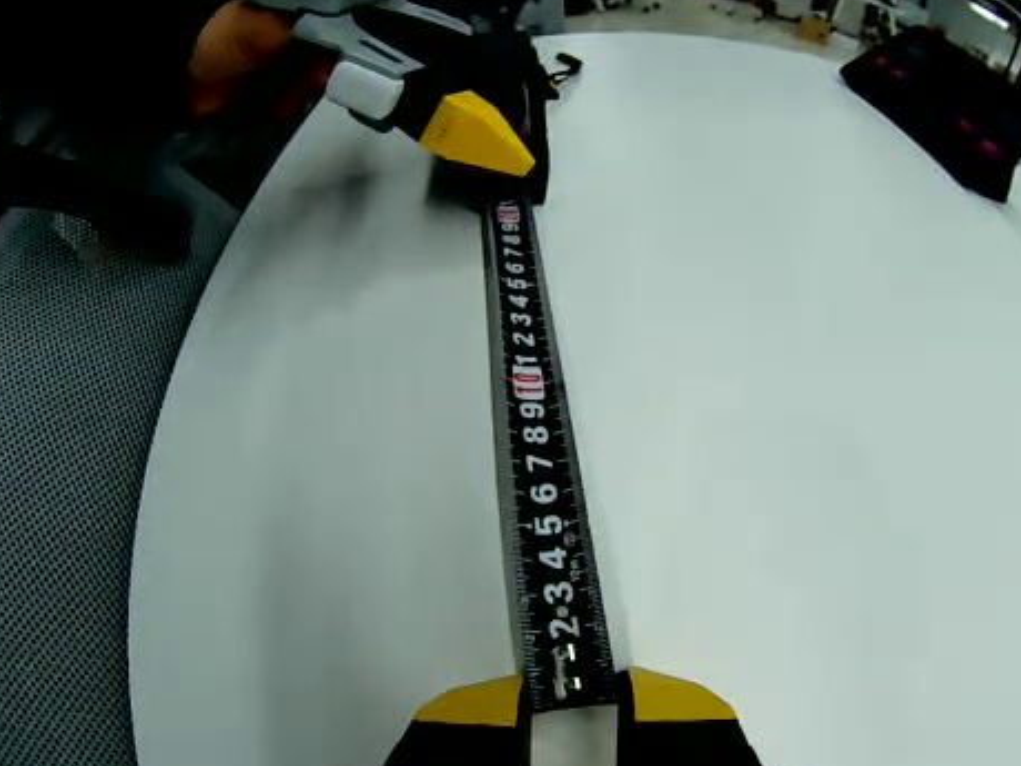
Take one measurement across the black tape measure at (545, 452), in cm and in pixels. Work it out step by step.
Actual span ≈ 2.2 cm
Edge pixels: (501, 461), (573, 448)
Apparent span = √((573 - 501)² + (461 - 448)²) = 73 px
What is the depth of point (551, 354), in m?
0.161
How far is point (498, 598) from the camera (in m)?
0.136
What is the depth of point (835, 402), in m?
0.161
